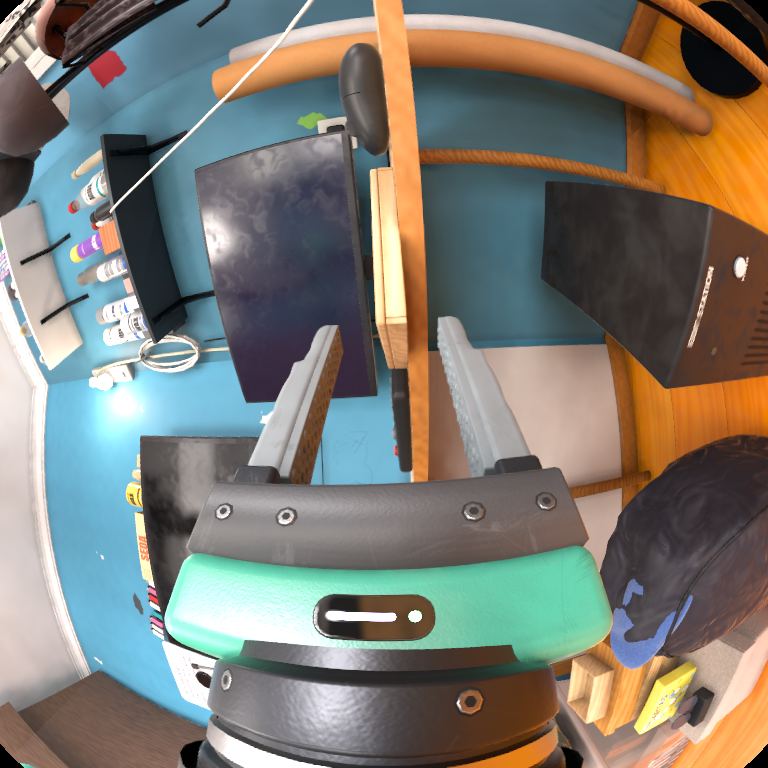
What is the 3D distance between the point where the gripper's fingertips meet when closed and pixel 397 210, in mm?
98

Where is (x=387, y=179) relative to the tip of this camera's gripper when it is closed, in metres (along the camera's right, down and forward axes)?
(0.000, -0.125, 0.035)

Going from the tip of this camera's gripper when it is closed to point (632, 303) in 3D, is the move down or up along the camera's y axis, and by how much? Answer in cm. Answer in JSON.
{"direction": "up", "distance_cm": 7.1}

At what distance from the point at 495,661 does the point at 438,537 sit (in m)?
0.025

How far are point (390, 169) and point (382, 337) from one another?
0.134 m

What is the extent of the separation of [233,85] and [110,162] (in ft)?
1.341

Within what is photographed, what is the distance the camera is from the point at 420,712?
0.81 inches

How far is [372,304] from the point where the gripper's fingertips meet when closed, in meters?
0.655

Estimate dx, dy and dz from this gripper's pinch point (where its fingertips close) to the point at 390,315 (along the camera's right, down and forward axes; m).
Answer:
(0.001, -0.013, 0.014)

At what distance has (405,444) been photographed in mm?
356

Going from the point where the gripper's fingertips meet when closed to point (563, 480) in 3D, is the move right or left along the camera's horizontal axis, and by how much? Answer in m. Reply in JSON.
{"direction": "right", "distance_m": 0.035}

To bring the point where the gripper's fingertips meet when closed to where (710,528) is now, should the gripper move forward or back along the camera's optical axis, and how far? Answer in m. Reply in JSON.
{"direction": "forward", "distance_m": 0.022}

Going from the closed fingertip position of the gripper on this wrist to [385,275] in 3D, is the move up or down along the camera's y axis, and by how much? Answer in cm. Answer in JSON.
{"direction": "up", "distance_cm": 4.0}

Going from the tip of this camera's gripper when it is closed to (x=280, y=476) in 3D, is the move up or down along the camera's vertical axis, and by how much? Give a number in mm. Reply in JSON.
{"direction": "down", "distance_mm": 51}

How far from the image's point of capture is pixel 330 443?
82.8 cm

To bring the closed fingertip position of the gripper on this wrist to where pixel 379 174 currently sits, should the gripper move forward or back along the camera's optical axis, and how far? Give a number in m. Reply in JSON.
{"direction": "forward", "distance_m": 0.037}

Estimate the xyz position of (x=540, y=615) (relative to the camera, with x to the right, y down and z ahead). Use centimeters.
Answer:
(2.4, 3.6, 3.6)

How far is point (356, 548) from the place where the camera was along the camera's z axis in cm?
5.2

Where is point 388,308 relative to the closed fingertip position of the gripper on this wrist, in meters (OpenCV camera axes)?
(0.000, -0.018, 0.015)

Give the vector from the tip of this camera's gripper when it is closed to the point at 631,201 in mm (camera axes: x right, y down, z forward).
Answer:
(286, -187, 80)
